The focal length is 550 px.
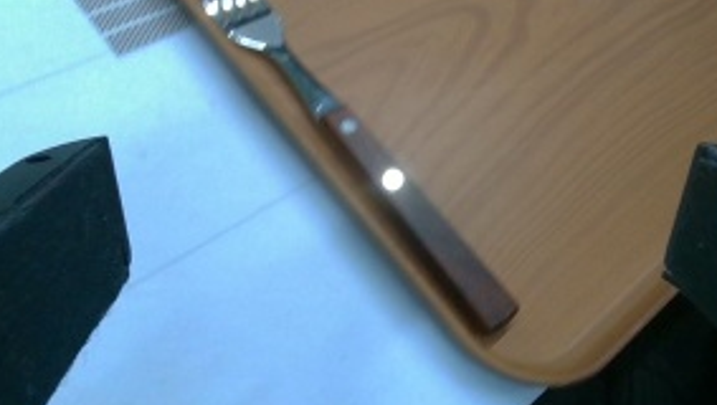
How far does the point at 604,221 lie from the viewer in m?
0.213

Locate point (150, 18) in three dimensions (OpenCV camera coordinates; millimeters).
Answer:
(-86, -76, 229)

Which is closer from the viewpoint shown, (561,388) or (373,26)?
(561,388)

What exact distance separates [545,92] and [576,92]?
0.049 ft

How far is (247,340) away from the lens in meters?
0.171

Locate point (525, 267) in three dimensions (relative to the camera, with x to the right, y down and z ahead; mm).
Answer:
(60, 23, 198)

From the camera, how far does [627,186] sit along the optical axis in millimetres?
223

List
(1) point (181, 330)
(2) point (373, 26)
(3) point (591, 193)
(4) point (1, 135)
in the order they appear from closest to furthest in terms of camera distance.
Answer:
(1) point (181, 330)
(4) point (1, 135)
(3) point (591, 193)
(2) point (373, 26)

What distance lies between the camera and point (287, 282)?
0.601ft

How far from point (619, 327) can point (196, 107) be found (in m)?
0.173

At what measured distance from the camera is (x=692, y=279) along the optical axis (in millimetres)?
85

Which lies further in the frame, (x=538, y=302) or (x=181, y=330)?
(x=538, y=302)

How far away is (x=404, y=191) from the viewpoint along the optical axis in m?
0.197

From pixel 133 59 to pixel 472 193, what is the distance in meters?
0.143

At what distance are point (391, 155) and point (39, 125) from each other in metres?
0.128

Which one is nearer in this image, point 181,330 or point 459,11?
point 181,330

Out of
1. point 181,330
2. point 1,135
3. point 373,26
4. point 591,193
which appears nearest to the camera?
point 181,330

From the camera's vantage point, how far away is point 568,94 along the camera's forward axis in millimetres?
242

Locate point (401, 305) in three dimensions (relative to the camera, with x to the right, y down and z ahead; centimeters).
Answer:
(1.5, 3.5, 18.6)

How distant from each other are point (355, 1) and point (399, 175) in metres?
0.095

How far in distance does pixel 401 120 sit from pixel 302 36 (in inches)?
2.23

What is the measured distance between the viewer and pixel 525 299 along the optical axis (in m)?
0.191

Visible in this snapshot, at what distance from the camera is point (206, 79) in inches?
8.64
